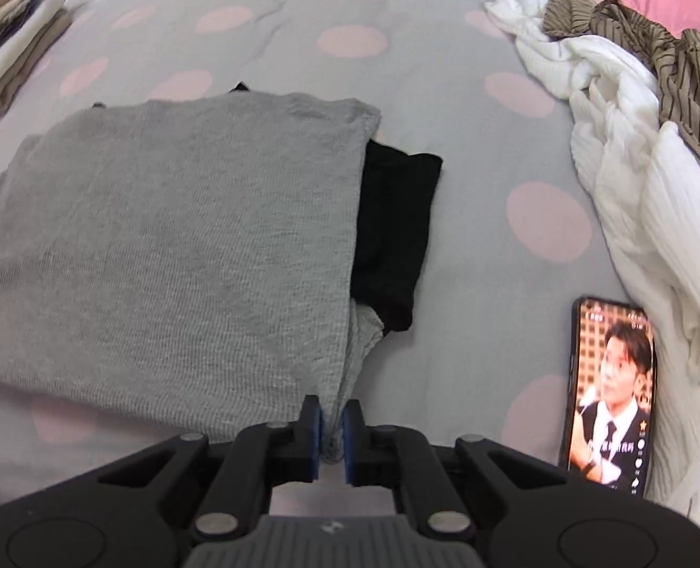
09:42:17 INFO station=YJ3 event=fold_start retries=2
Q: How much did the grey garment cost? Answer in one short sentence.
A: I can't tell its price from the photo.
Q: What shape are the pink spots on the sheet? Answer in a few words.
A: Round or oval
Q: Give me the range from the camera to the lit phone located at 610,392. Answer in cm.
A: 21 cm
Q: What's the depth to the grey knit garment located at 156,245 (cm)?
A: 24 cm
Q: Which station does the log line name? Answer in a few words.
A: YJ3
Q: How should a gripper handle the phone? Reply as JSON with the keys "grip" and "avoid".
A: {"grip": "hold gently by the side edges", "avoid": "pressing on the screen"}
